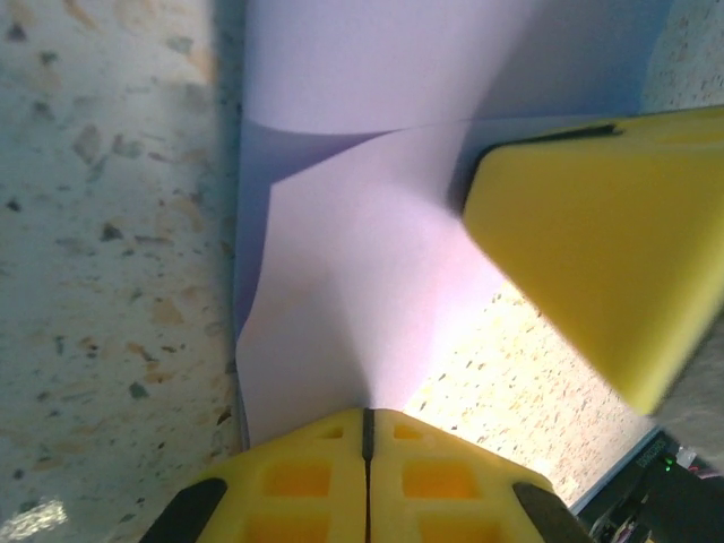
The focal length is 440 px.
range to the spot at <232, 375> = 6.8cm
the spot at <584, 157> vs the spot at <636, 86> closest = the spot at <584, 157>
far object the spot at <465, 303> vs the spot at <467, 100> = the spot at <465, 303>
